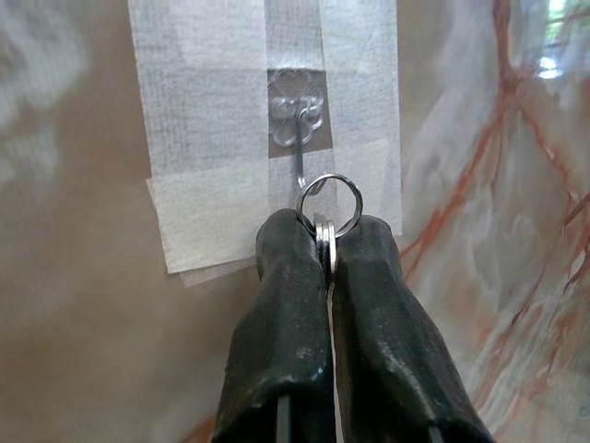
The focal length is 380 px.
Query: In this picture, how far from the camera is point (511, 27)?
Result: 17.5 cm.
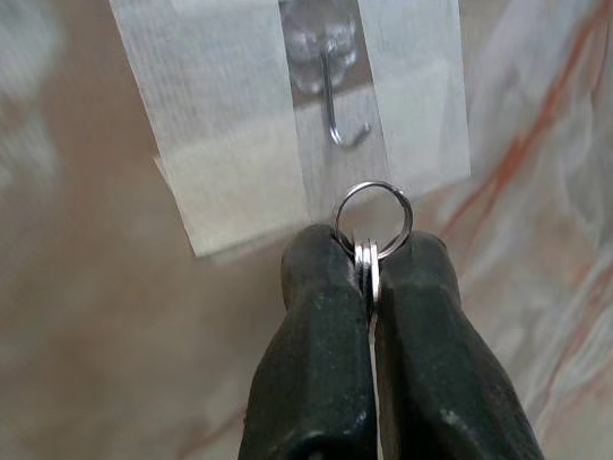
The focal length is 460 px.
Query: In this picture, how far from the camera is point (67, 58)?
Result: 9.4 cm.
